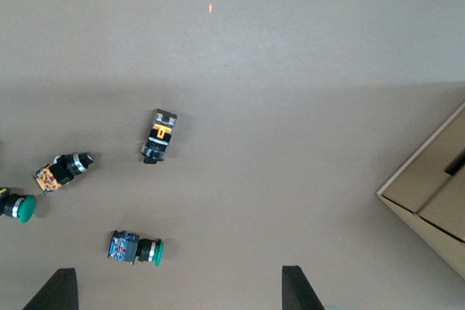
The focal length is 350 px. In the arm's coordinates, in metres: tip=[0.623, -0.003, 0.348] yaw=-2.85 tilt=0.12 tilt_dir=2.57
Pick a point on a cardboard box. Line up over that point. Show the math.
Cardboard box: at (453, 189)
Going straight down, the gripper lands at: (174, 137)
Offset right in the image: about 0.361 m
Offset up in the image: about -0.062 m
Image right, in the arm's axes = (cos(yaw), sin(yaw)) = (cos(-2.85), sin(-2.85)) = (-0.958, -0.287)
Image up, in the arm's axes = (-sin(yaw), cos(yaw)) = (0.287, -0.958)
Move = offset right * image right + offset up * image up = 0.361 * (-0.958, -0.287) + (-0.062) * (0.287, -0.958) = (-0.364, -0.044) m
Goal = tip + move = (0.623, -0.003) + (-0.364, -0.044) = (0.259, -0.047) m
Distance to move = sqrt((-0.364)^2 + (-0.044)^2) = 0.367 m
Lined up before moving (within 0.02 m)? 0.367 >= 0.02, so no
